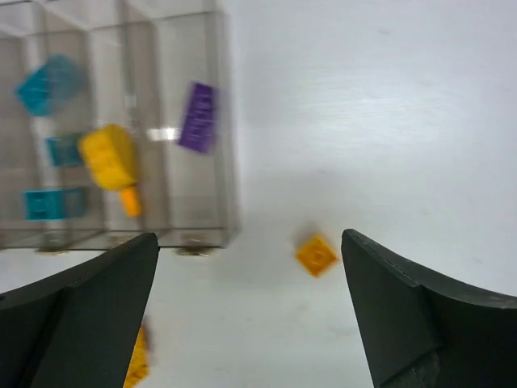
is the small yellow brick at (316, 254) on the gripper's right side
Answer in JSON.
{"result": true}

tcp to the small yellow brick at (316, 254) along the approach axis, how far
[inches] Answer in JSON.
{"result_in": 2.9}

